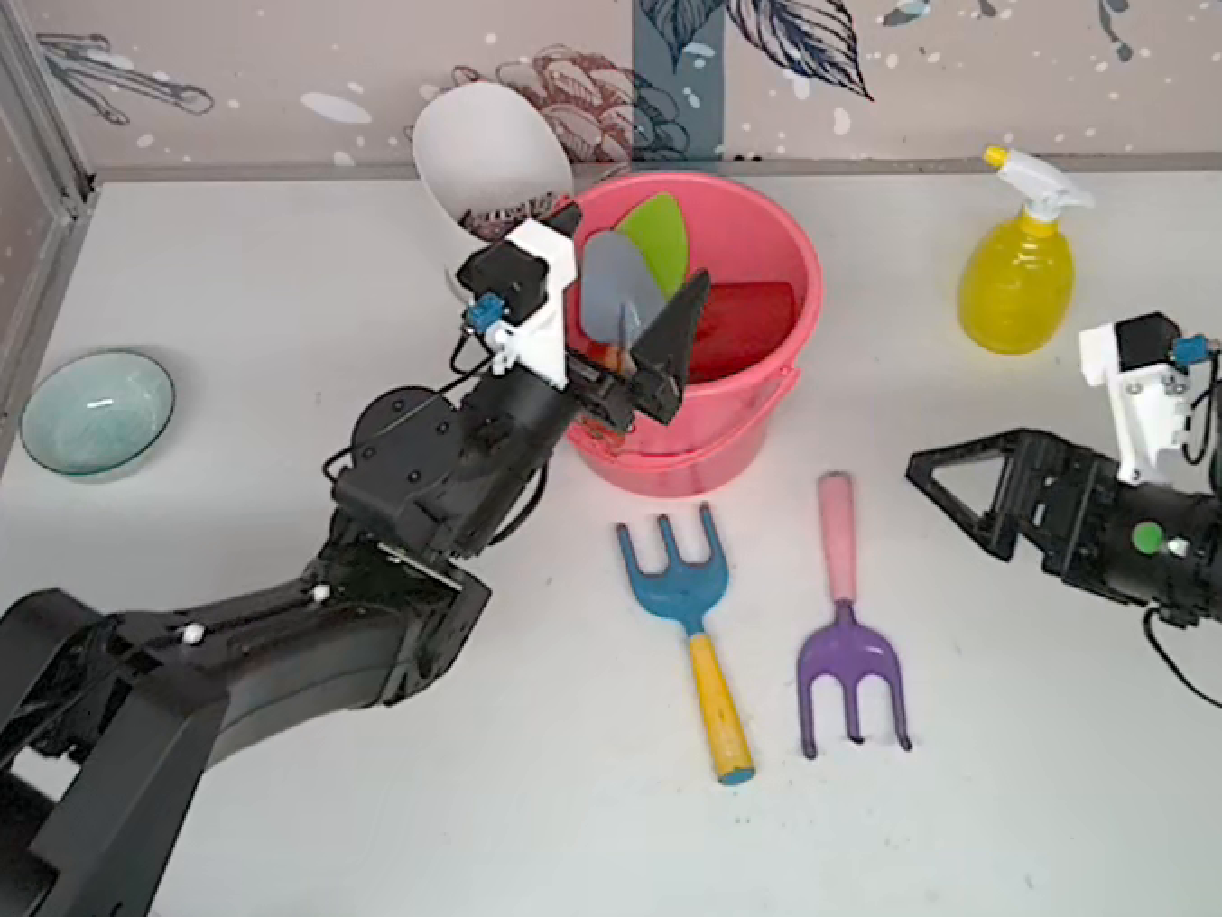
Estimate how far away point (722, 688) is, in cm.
90.2
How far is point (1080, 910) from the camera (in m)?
0.831
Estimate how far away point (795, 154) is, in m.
1.270
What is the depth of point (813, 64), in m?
1.222
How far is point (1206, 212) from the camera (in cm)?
121.9
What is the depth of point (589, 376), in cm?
71.7
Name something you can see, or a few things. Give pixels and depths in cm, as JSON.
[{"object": "yellow spray bottle", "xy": [1015, 282], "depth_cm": 111.3}, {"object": "blue toy rake", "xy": [690, 594], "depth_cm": 93.6}]
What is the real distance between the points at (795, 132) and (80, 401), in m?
0.676
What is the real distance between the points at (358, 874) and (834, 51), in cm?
79.1
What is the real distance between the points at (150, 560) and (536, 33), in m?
0.556
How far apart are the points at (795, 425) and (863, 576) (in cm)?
14.4
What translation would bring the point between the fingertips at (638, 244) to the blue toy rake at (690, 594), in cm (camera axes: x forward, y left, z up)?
15.8, -3.8, -24.6
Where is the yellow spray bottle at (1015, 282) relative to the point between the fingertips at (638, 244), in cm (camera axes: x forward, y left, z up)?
33.5, -32.2, -2.4
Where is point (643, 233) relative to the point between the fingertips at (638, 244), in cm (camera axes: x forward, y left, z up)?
21.7, -0.6, 1.4
